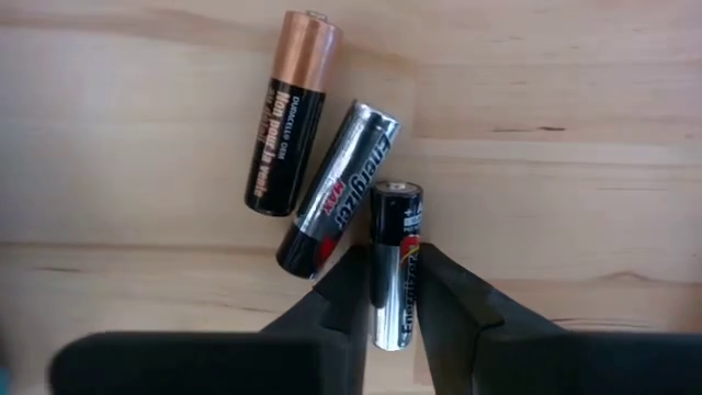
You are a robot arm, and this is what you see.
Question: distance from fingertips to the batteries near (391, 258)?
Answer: 2.8 cm

